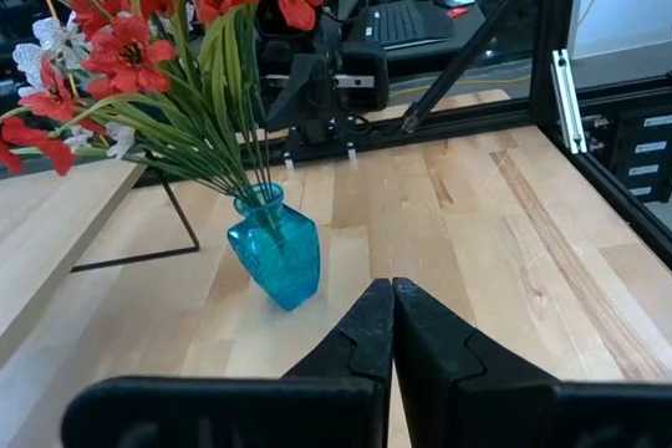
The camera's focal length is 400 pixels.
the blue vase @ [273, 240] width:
7.3 centimetres
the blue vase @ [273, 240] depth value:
35.9 centimetres
